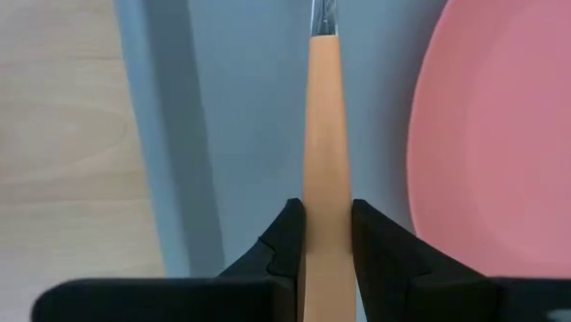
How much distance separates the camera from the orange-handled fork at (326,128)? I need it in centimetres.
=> Somewhere near 10.1 centimetres.
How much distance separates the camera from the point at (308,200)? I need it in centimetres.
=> Somewhere near 10.2 centimetres.
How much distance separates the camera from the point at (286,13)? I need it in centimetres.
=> Somewhere near 12.8 centimetres.
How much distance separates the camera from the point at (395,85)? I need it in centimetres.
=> Somewhere near 14.2 centimetres.
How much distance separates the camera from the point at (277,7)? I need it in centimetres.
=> Somewhere near 12.7 centimetres.
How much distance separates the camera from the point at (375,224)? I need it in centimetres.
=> Somewhere near 8.2 centimetres.
